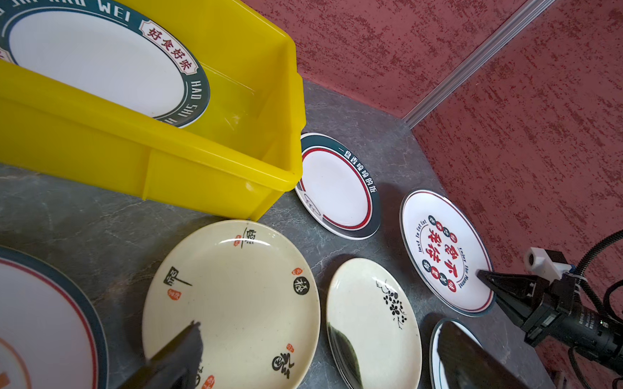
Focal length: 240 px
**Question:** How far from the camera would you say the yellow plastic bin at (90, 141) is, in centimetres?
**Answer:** 16.9 cm

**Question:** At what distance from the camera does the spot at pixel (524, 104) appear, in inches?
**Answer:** 23.6 in

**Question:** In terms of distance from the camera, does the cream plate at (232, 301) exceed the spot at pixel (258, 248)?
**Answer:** nope

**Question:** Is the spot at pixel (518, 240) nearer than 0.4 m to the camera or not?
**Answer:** nope

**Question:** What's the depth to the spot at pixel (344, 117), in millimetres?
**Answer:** 536 mm

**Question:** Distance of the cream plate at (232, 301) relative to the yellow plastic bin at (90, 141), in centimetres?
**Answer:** 15.5 cm

